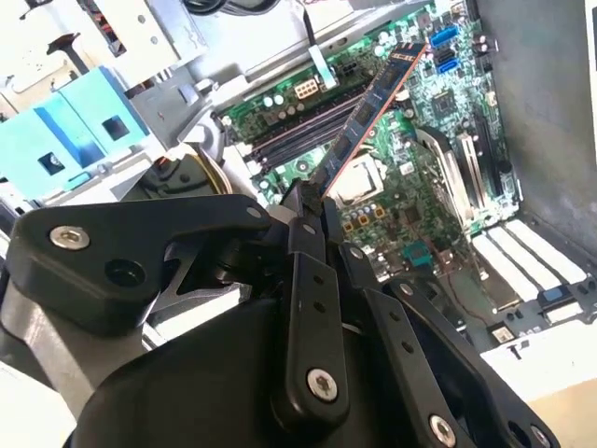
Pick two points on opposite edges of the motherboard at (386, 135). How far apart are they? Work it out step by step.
Physical size ≈ 25.0 cm
Endpoints: (344, 49), (453, 269)
Size in the image = √((453 − 344)² + (269 − 49)²) = 246 px
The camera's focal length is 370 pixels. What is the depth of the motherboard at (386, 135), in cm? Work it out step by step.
Depth = focal length × physical size ÷ size in the image = 370 × 25.0 ÷ 246 = 37.6 cm
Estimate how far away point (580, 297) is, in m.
0.30
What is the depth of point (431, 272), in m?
0.36
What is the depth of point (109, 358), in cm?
6.4
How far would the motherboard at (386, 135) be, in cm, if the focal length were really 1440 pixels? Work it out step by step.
Depth = focal length × physical size ÷ size in the image = 1440 × 25.0 ÷ 246 = 146.3 cm
